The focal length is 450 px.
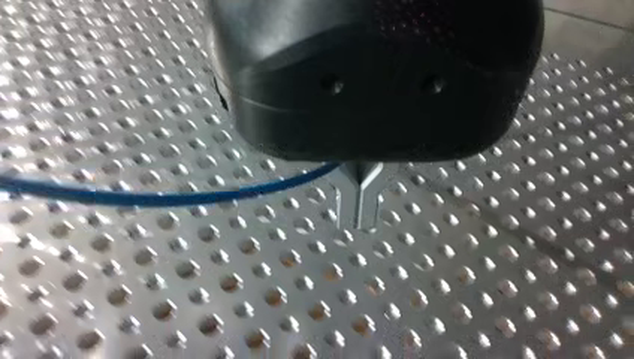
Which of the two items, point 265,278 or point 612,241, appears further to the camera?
point 612,241

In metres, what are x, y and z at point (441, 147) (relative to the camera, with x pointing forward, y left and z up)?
(0.091, -0.024, 0.008)

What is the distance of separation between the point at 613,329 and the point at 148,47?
0.30 metres

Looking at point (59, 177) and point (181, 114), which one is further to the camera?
point (181, 114)

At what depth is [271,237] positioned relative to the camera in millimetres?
217

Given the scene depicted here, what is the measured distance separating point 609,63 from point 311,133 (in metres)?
0.35

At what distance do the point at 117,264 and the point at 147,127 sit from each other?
0.268ft

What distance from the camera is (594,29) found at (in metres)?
0.37

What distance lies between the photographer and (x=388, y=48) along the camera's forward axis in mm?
73

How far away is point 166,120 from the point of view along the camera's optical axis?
25.1cm

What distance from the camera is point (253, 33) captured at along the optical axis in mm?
76

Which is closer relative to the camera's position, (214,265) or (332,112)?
(332,112)

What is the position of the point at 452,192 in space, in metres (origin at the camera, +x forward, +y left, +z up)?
(0.246, -0.071, -0.001)

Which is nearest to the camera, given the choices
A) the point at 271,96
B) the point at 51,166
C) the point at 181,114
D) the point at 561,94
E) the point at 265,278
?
the point at 271,96

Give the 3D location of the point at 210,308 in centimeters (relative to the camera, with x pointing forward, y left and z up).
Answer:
(19.0, 4.6, -5.0)

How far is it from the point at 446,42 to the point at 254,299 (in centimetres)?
14.9

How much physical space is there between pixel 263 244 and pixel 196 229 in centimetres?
3.2

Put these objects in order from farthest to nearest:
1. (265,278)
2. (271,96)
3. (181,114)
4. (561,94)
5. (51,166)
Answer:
(561,94) → (181,114) → (51,166) → (265,278) → (271,96)

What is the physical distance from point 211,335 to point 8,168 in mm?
131

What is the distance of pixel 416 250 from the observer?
0.720 ft

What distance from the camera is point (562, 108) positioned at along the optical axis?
11.87 inches

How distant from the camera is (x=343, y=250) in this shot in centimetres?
21.5

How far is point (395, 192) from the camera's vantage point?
0.788ft
